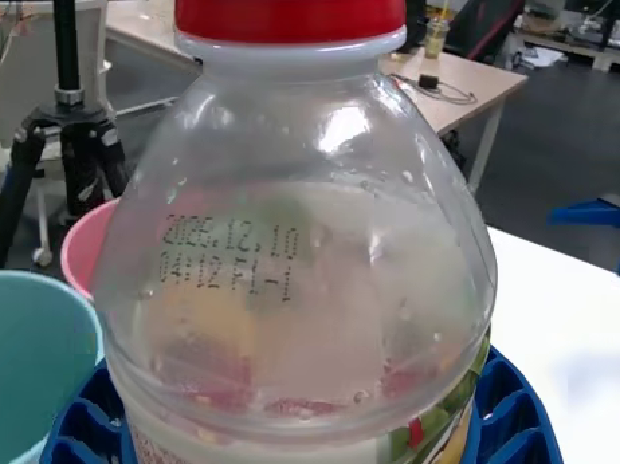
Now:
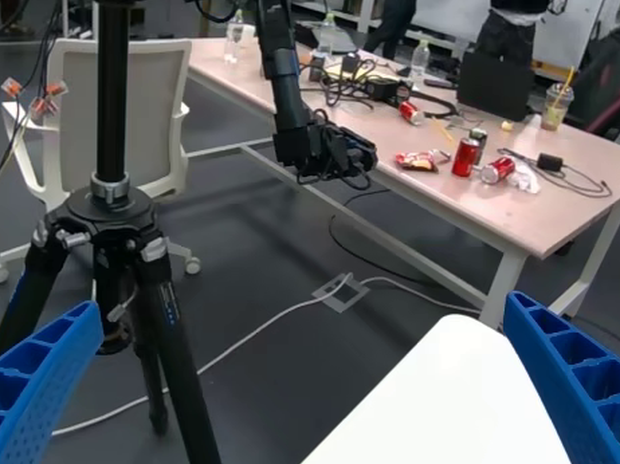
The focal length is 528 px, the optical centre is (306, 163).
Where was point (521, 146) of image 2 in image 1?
[407, 72]
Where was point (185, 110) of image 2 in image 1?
[108, 66]
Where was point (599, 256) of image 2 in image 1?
[481, 162]
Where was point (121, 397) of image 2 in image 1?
hidden
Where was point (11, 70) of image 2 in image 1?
out of view
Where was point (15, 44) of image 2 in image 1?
out of view
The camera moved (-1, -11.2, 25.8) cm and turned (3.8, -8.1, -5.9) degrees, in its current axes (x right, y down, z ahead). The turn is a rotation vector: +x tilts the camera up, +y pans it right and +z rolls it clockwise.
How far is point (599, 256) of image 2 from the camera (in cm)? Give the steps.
Match in image 1: (481, 162)
Lens distortion: small
With the camera's turn undone = (481, 162) rotated by (-3.8, 8.1, 5.9) degrees = (566, 221)
Parallax in y = 221 - 256 = -35 px
Pixels from centre = 221 - 163 = 58 px
Depth = (focal length × move down - pixels from centre × move ahead) / parallax = (528 × (-11.2) - 58 × 25.8) / (-35) = (-5913.6 - 1496.4) / (-35) = -7410 / (-35) = 211.7 cm
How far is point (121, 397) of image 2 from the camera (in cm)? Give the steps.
Match in image 1: hidden, so can't triangulate
Estimated depth ≈ 148.1 cm
